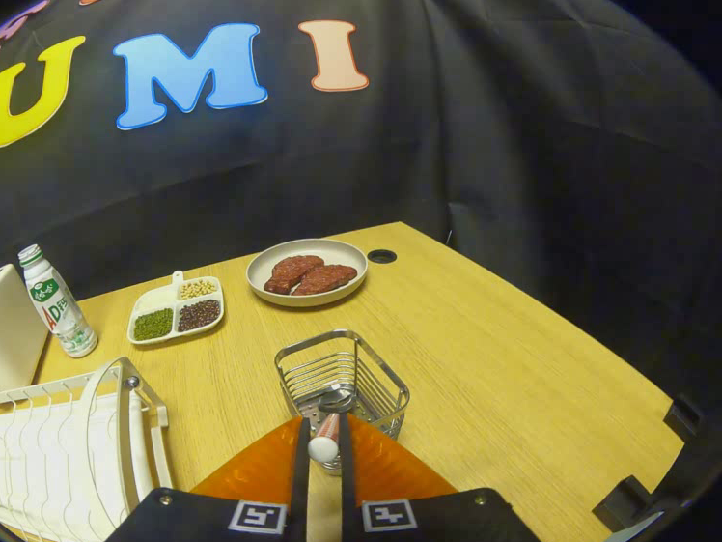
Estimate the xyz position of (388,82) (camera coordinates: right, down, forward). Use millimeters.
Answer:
(96, -632, 766)

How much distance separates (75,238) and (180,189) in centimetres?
28.0

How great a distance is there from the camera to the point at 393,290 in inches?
17.79

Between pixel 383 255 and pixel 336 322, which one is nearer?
pixel 336 322

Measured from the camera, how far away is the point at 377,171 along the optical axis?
860mm

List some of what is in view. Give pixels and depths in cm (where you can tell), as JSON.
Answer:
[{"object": "white dish rack", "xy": [22, 458]}, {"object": "spoon", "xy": [324, 441]}, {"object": "wire basket", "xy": [370, 371]}, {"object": "small bottle", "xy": [57, 303], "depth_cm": 27.0}, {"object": "wooden table", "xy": [524, 390], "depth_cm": 26.7}, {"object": "white plate", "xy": [107, 400], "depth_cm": 24.0}]

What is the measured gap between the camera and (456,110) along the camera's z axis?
0.794 m

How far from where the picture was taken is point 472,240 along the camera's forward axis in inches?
35.21

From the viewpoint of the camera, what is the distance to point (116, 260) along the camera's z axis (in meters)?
0.561

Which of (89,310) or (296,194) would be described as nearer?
(89,310)

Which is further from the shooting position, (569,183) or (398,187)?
(398,187)

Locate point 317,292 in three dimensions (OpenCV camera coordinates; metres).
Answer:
(-0.060, 0.033, 0.427)

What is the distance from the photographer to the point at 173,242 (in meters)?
0.634

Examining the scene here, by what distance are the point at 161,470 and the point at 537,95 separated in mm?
1080

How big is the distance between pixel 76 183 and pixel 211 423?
0.644 metres

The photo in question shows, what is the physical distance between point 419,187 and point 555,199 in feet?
1.327

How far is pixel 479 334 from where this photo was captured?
35.0 cm

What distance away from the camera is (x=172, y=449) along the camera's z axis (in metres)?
0.215
